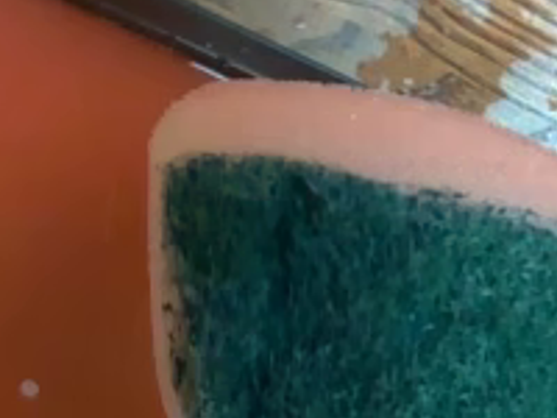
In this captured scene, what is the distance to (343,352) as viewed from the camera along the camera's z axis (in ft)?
0.247

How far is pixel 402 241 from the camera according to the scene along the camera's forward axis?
0.076m

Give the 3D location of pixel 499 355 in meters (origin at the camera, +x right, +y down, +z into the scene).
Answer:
(0.019, 0.012, 0.075)

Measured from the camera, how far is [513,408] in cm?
7.6

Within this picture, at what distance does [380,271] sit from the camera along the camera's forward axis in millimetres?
75

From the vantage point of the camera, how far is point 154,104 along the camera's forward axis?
0.781 feet

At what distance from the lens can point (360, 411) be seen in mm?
75

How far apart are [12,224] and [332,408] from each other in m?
0.180

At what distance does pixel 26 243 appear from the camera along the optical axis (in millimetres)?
239

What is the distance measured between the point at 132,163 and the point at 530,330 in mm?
174

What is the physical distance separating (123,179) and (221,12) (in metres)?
0.051

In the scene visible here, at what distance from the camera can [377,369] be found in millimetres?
75

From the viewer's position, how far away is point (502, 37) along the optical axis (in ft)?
0.804

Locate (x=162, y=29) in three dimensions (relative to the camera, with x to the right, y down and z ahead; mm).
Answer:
(-28, -44, 231)

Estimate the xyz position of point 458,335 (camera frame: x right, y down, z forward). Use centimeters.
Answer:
(1.5, 1.1, 7.5)
